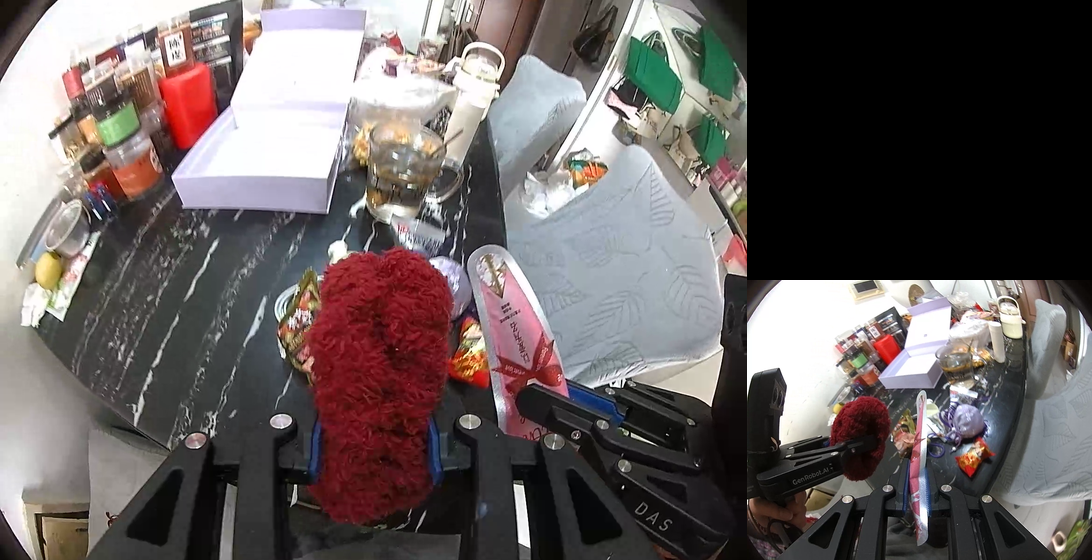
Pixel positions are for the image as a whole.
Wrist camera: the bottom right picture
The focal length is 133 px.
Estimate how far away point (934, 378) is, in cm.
38.2
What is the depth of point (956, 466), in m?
0.238
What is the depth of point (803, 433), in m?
0.539
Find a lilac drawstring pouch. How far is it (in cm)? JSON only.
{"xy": [966, 422], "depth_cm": 23.2}
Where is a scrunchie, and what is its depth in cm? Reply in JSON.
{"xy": [861, 435], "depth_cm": 14.0}
